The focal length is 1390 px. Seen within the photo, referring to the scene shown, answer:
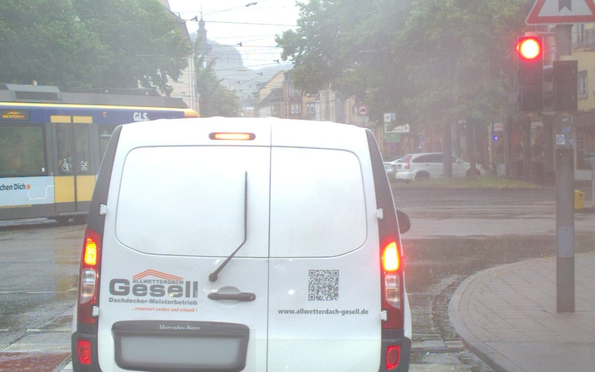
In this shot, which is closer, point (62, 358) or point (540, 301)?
point (62, 358)

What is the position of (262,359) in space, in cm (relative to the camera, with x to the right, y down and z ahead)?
(-17, 85, 682)

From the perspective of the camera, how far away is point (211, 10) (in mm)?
6875

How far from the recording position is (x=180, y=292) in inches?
270

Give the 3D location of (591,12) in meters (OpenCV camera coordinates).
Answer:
(3.10, -1.81, 14.68)

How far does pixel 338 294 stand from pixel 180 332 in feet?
2.63

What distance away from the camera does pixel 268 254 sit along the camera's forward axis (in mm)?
6831

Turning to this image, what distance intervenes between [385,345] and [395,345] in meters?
0.06

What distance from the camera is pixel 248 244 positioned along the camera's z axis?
6847mm

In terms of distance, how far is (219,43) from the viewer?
22.7 ft

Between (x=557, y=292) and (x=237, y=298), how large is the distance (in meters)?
10.9

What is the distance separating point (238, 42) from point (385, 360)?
1.71m

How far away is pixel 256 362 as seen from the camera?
268 inches

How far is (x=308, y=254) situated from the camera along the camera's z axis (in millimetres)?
6851

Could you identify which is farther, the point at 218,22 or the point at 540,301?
the point at 540,301

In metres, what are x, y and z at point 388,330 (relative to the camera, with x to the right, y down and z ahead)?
(0.45, 0.71, 6.88)

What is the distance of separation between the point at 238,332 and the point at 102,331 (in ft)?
2.25

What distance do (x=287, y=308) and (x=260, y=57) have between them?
1233 millimetres

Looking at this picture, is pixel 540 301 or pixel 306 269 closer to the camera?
pixel 306 269

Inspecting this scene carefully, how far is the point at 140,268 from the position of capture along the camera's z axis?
22.7ft

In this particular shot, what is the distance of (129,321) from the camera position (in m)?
6.86
